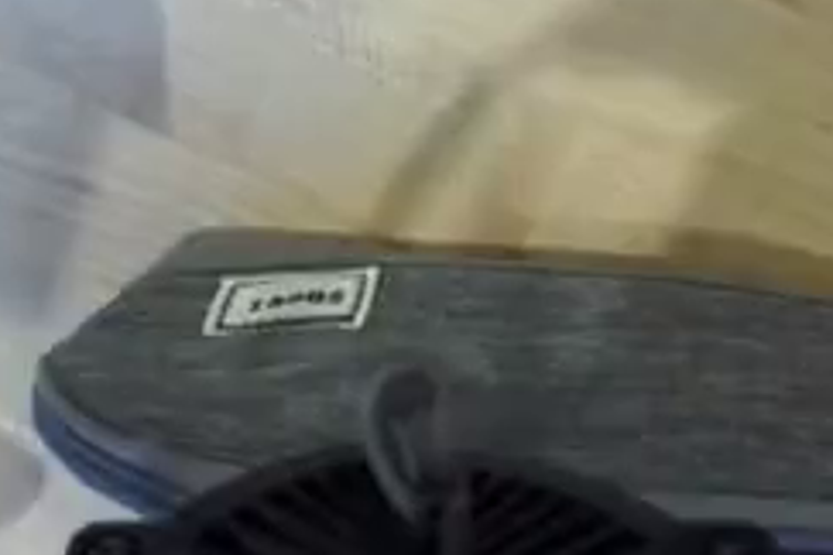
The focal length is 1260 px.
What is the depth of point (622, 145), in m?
0.298
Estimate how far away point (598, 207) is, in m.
0.302
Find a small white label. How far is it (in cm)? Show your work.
Pixel: (306, 296)
Opposite edges: (209, 305), (370, 297)
Size in pixels = √((370 - 209)² + (305 - 297)²) = 161 px
Physical size ≈ 3.6 cm
Depth = focal length · physical size / size in pixels = 1260 · 3.6 / 161 = 28.2 cm
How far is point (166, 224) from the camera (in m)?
0.323
